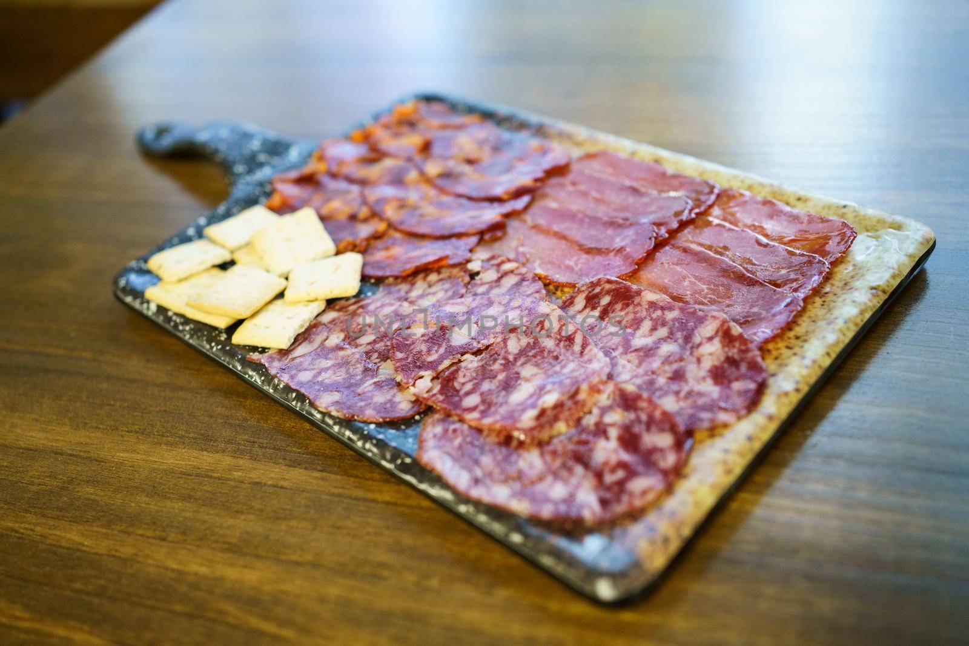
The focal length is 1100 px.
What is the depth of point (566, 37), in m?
0.601
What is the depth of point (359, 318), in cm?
39.9
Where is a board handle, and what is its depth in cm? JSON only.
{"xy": [225, 146], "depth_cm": 51.6}
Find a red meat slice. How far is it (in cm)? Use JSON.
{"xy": [568, 462], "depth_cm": 32.6}
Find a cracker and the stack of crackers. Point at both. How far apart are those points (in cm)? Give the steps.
Cracker: pixel (238, 292), depth: about 41.2 cm
Stack of crackers: pixel (257, 276), depth: about 42.0 cm
Difference in the image plane: about 0.8 cm
Depth difference = 42.0 - 41.2 = 0.8 cm
Total distance = sqrt(difference in the image plane^2 + depth difference^2) = sqrt(0.8^2 + 0.8^2) = 1.1 cm
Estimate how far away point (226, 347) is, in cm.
40.0
